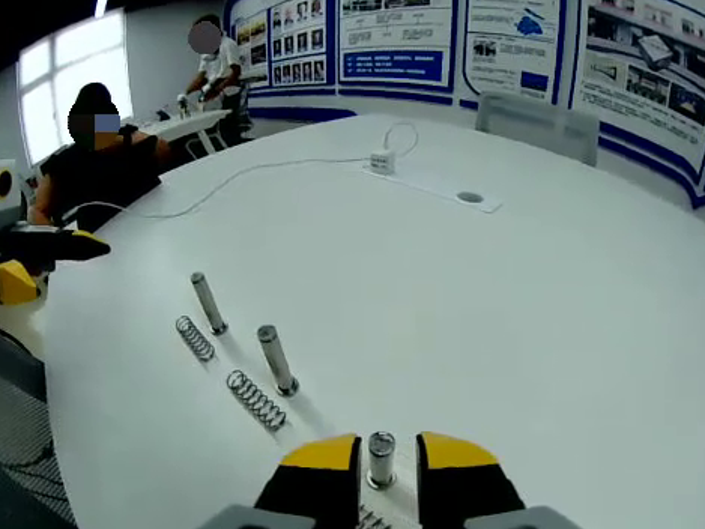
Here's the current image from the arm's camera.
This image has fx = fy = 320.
Report the depth value at the surface at (274,359). Reply in plain English.
Answer: About 0.181 meters.
Depth ordering question: the surface at (638,134) in front of the surface at (178,307) relative to the camera?
Answer: nope
How far is the surface at (194,56) from me, looking through this camera? Reply in plain English.
Answer: 3.336 meters or so.
If you stretched a string from the surface at (146,412) straight to the surface at (621,248), how long would it be? Reply in plain English.
Answer: Estimated: 0.586 meters.
From where this photo was taken, how far away is the surface at (146,412)? Reply in plain English.
Answer: Roughly 0.185 meters from the viewpoint.
distance from camera to the surface at (621,248)? Reply in plain English.
Answer: Looks like 0.339 meters.
In three-dimensional space, how far apart are the surface at (274,359) and the surface at (638,134)? Reply in plain English.
Answer: I get 2.126 meters.
Estimate the camera's range to the surface at (400,83). Reply in plain English.
Answer: 2.214 meters.
